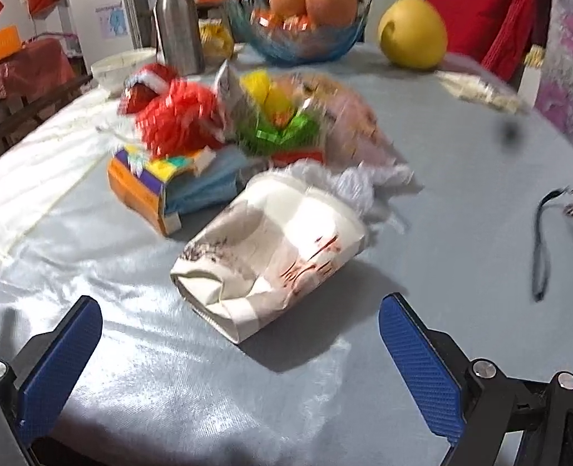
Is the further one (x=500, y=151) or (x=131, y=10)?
(x=131, y=10)

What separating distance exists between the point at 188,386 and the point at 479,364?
13.4 cm

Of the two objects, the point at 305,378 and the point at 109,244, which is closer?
the point at 305,378

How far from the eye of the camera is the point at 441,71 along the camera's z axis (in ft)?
1.728

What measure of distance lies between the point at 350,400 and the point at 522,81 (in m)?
0.937

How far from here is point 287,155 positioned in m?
0.260

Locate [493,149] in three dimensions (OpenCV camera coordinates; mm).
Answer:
(230, -84, 319)

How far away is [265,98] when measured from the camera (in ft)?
0.858

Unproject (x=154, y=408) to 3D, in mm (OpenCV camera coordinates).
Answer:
(-62, 88, 145)

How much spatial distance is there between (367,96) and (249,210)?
316 millimetres

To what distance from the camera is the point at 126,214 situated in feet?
0.840

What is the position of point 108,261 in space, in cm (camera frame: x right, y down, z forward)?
(-12.4, 2.3, 21.8)

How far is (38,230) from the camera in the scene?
9.53 inches

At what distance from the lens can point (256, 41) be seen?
524mm

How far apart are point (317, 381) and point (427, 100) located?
40.1 cm

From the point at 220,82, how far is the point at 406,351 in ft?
0.705

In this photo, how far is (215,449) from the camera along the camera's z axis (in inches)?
5.19

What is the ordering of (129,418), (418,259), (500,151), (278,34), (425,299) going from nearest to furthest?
(129,418) → (425,299) → (418,259) → (500,151) → (278,34)

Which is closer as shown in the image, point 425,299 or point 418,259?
point 425,299

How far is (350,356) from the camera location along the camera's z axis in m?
0.168

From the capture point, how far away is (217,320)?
0.169 metres

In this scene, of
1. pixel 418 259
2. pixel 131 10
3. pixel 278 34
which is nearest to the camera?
pixel 418 259

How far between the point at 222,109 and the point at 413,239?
0.161m
